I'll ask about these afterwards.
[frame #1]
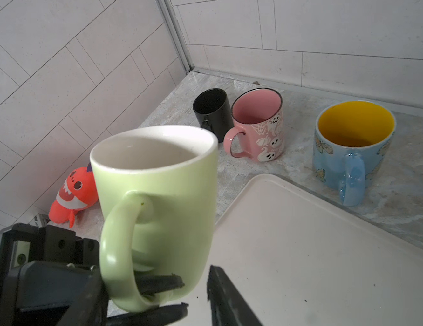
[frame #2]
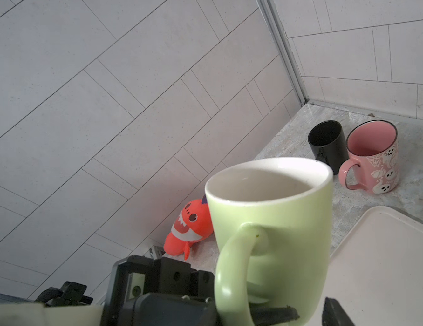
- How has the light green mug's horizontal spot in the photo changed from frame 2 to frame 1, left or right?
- left
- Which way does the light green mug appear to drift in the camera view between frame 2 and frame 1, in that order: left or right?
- left
